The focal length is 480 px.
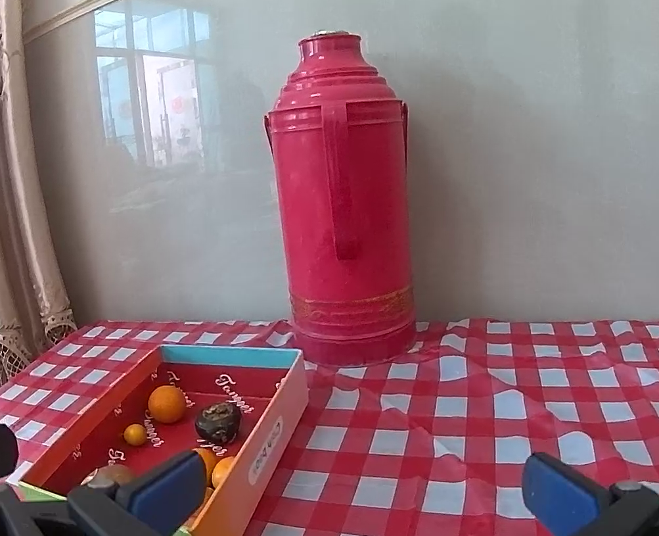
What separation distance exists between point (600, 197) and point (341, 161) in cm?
34.0

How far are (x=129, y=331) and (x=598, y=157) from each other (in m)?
0.696

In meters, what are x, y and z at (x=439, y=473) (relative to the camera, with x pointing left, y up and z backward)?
(-0.085, -0.158, -0.350)

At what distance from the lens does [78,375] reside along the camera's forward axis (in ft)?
1.879

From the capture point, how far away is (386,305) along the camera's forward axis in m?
0.525

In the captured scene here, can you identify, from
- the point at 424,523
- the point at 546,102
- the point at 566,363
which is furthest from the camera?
the point at 546,102

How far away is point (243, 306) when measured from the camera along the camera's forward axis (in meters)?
0.723

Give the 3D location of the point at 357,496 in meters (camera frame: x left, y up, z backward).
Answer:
(-0.020, -0.169, -0.337)

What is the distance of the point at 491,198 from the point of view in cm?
58.8

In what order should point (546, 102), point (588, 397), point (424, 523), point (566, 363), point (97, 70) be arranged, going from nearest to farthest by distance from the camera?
point (424, 523) → point (588, 397) → point (566, 363) → point (546, 102) → point (97, 70)

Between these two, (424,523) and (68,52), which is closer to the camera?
(424,523)

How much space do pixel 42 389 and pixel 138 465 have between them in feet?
0.834

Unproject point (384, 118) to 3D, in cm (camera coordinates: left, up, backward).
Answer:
(-5.2, 15.1, -47.6)

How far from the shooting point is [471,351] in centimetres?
52.9

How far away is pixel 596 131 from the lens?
0.528 m

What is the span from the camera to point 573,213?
0.563m

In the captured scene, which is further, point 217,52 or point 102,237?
point 102,237

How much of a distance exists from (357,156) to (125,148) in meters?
0.426

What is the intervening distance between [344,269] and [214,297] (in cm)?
30.1

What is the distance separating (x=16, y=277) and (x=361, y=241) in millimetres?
610

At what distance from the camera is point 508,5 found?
515 mm

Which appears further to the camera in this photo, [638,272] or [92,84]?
[92,84]

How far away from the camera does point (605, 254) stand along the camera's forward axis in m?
0.563
